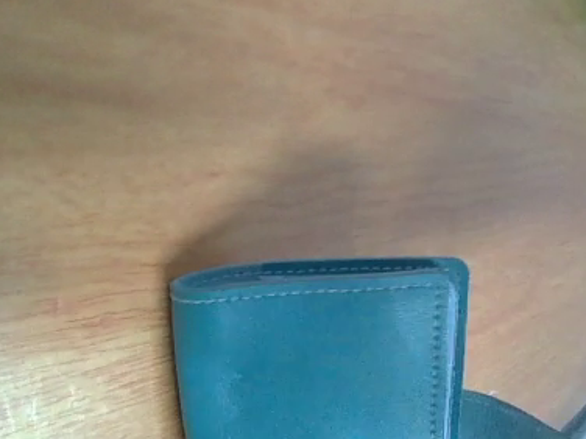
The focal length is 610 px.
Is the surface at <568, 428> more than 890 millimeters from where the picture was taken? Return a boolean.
False

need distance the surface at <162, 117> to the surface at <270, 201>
Around 44 millimeters.

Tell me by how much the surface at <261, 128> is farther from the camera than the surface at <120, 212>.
Around 30 millimeters.

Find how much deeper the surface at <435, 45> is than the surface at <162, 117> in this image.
Around 89 millimeters.

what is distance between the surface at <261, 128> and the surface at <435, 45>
Around 100 millimeters.

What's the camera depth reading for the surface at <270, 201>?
Around 180 millimeters.

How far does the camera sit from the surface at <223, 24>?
Around 157 millimeters.

